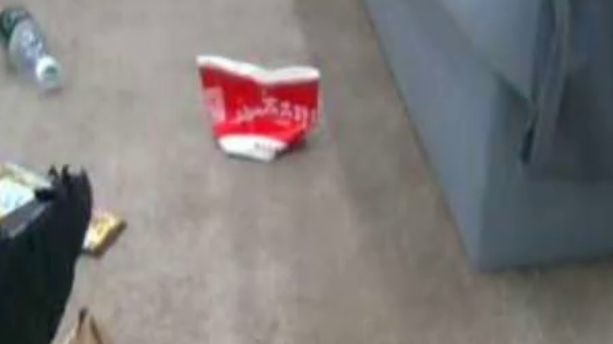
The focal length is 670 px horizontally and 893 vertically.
The longest measurement of the red-and-white wrapper is around 0.149m.
The depth of the red-and-white wrapper is 0.851m.
